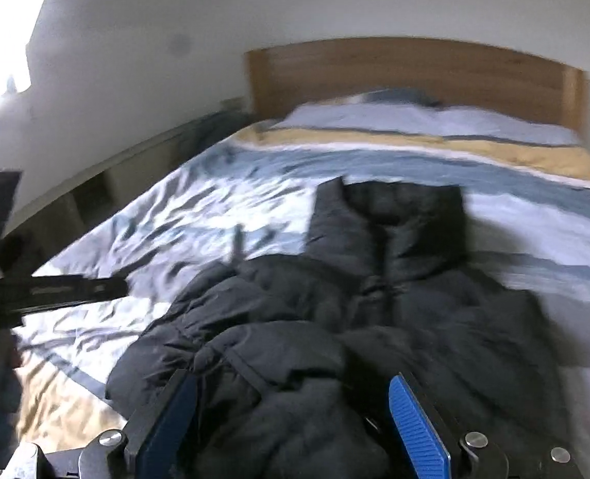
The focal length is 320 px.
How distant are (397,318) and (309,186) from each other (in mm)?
542

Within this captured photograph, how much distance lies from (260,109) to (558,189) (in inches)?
59.61

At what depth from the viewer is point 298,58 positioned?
149.9 centimetres

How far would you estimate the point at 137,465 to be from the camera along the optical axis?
0.184 ft

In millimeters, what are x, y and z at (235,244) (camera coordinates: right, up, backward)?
(-117, -9, -624)

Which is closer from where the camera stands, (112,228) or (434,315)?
(434,315)

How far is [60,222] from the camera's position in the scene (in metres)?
1.18

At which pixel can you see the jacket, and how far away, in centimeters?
(384,269), 42.9 centimeters

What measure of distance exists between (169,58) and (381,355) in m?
1.79

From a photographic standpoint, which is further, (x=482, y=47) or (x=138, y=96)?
(x=138, y=96)

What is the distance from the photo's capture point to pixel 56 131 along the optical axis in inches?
41.77

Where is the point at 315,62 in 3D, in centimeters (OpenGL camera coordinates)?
(10.2, 93.4, -147.7)

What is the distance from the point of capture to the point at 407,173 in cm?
86.8

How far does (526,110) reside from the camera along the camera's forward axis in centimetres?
112.8

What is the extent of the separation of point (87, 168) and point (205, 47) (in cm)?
96.2

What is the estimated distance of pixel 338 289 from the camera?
39.6cm

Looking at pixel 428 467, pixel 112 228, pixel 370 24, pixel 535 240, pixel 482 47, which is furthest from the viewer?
pixel 370 24

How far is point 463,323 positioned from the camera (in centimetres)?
27.3
